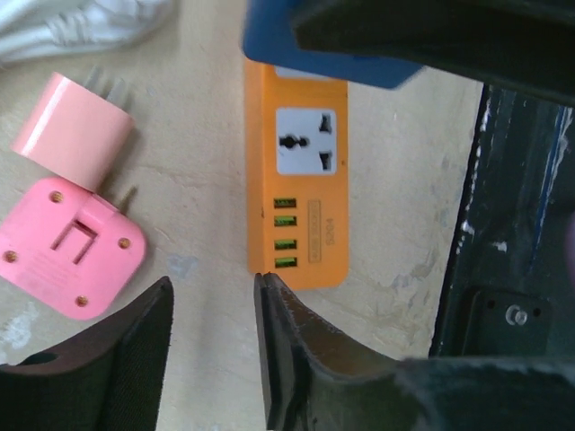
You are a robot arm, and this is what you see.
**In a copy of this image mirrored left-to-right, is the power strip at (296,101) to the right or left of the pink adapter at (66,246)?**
Left.

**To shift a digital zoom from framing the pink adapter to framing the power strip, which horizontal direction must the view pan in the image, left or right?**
Right.

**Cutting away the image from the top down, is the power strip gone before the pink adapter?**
Yes.

